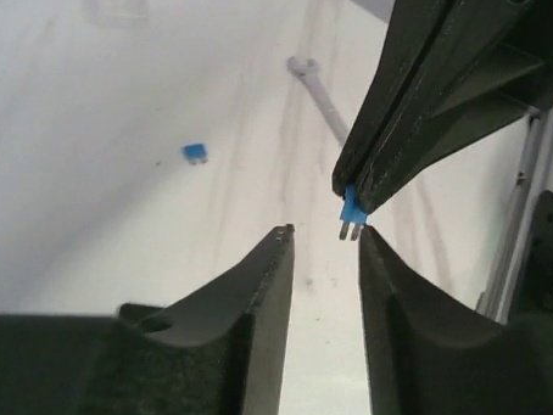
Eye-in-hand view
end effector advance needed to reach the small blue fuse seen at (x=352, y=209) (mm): 12
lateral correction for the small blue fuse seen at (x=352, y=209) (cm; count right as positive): 1.5
